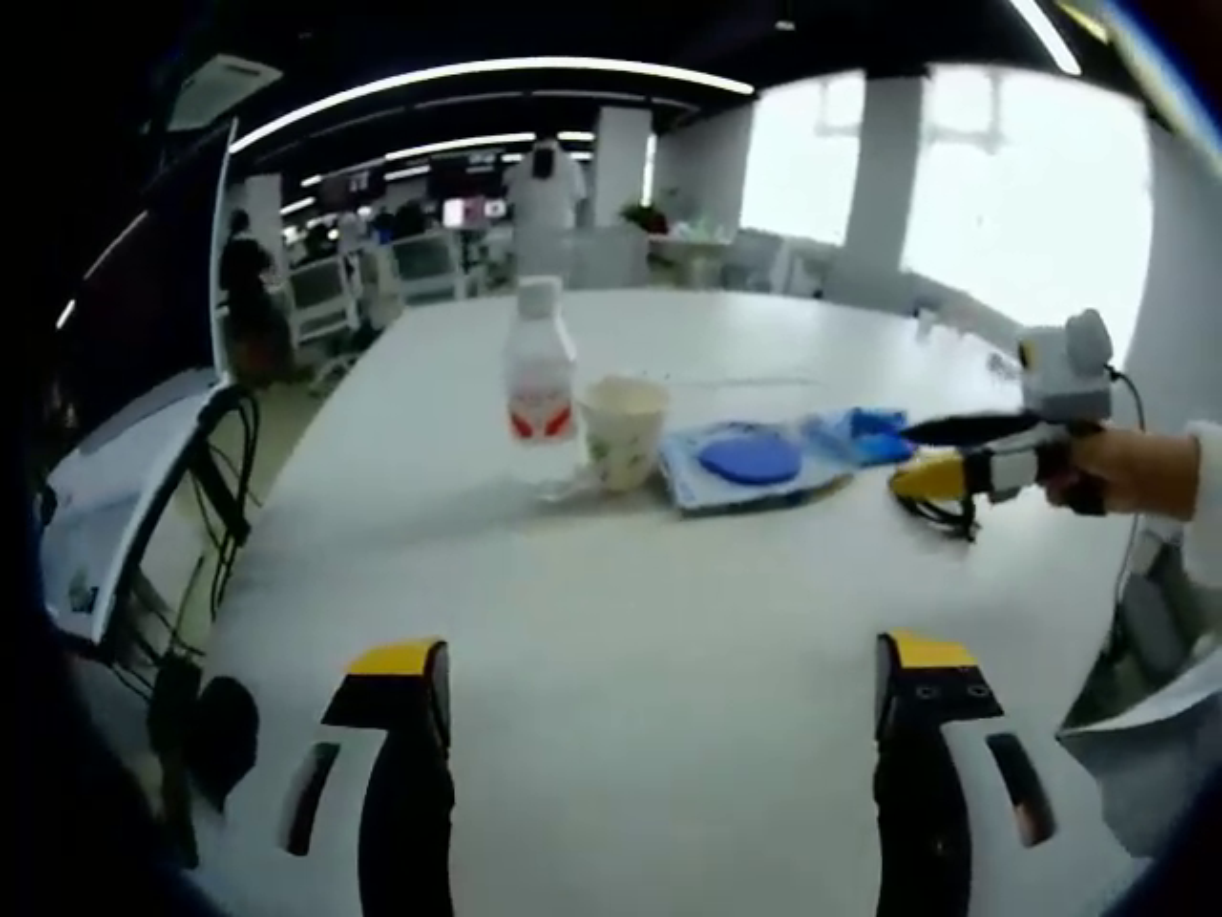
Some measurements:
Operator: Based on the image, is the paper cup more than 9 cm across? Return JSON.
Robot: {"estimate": false}
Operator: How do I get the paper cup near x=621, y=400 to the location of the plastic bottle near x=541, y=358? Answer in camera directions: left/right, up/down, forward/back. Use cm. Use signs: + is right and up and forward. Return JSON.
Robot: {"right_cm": -5.0, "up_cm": 1.8, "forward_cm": -7.2}
